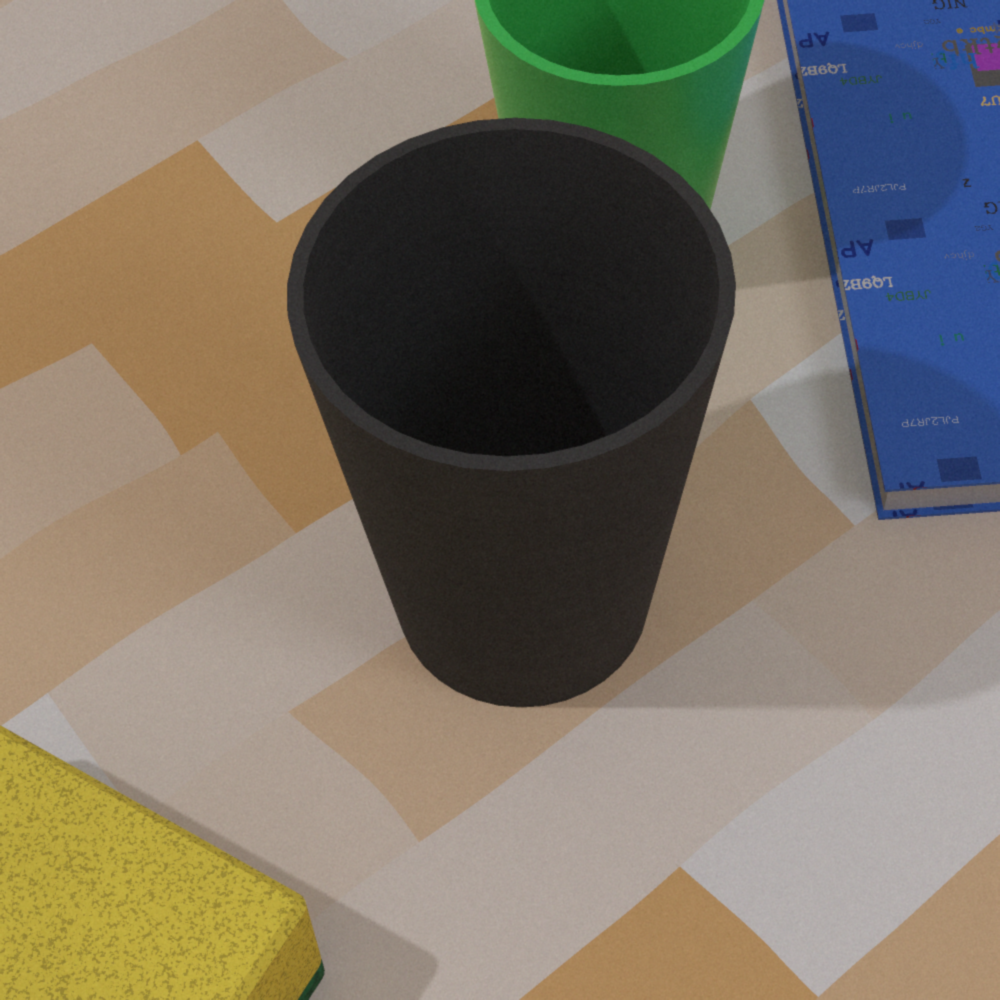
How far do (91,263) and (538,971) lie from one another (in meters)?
0.221

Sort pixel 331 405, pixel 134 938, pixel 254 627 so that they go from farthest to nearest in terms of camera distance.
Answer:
pixel 254 627 → pixel 134 938 → pixel 331 405

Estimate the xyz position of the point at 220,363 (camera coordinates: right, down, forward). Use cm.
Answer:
(-6.9, -3.4, 51.4)

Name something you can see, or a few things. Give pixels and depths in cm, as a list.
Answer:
- cup (514, 354): 45.0 cm

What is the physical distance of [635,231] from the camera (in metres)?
0.410

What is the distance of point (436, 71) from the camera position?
0.566 m

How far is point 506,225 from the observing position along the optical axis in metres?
0.421

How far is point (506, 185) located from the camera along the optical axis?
0.413 metres

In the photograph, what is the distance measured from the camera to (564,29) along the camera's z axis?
19.80 inches

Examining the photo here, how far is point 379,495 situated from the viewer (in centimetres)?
38.8

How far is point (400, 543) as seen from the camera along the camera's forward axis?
403 millimetres

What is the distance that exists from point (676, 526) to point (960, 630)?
6.9 centimetres

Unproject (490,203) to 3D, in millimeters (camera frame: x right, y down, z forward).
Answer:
(-2, -59, 416)

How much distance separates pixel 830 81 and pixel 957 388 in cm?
10.1

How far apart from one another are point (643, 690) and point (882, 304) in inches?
4.54

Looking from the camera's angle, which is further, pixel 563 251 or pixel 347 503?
pixel 347 503

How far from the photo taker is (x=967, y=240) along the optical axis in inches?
20.16

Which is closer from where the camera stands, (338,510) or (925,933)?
(925,933)
